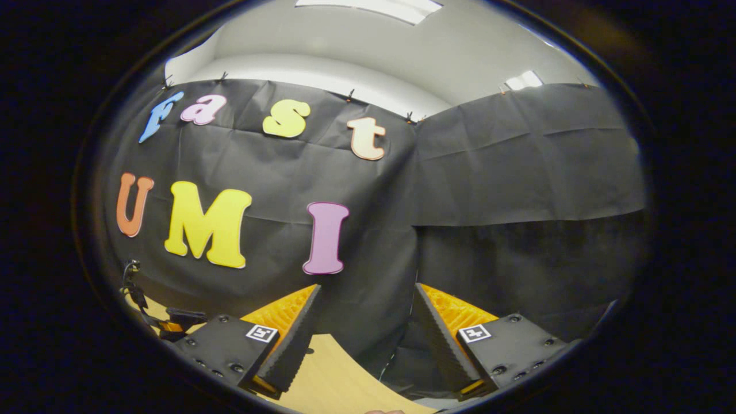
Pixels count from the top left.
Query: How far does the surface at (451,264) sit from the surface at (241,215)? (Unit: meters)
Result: 0.825m
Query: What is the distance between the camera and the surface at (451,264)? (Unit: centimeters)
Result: 67.5cm
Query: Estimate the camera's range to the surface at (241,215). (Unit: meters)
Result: 0.525m
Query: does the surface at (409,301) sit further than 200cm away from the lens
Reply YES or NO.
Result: NO
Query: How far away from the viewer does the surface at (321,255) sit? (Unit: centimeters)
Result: 63.8cm
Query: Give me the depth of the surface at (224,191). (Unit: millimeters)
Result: 502mm
